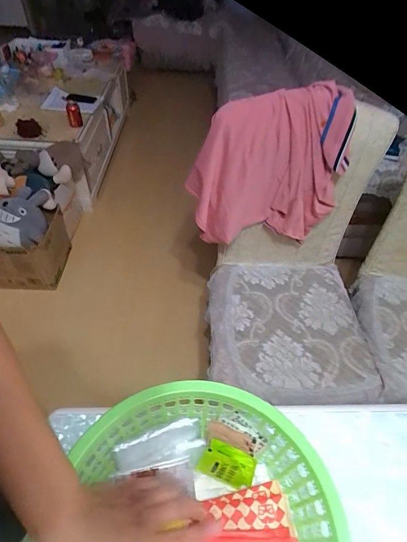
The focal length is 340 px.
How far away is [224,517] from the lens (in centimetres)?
42.2

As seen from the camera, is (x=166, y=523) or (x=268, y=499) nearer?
(x=166, y=523)

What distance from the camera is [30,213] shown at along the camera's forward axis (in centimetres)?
142.9

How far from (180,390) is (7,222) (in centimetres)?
126.7

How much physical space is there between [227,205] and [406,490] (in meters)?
0.763

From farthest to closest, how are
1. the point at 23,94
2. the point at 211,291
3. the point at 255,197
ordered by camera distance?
the point at 23,94 > the point at 211,291 > the point at 255,197

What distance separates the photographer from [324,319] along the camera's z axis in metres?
1.037

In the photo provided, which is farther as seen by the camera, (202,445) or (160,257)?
(160,257)

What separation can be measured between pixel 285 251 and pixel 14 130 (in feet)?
4.782

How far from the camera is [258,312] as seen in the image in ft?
3.437

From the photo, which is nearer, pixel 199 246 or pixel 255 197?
pixel 255 197

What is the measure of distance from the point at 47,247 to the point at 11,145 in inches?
24.91

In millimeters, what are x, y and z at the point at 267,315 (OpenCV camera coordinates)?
(193, 135, 1036)

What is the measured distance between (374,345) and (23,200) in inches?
56.67

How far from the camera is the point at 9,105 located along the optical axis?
1825 millimetres

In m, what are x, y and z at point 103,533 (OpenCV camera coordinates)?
(-0.096, 0.252, 0.330)

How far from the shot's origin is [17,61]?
195.9 cm

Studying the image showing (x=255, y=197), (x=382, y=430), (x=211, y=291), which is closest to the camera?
(x=382, y=430)

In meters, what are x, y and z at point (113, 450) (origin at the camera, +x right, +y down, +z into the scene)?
(-0.116, 0.230, 0.441)

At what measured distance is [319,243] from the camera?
3.692 feet

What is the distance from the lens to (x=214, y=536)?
401 millimetres

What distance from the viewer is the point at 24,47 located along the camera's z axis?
2.006 metres

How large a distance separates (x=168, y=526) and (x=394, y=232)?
3.362ft
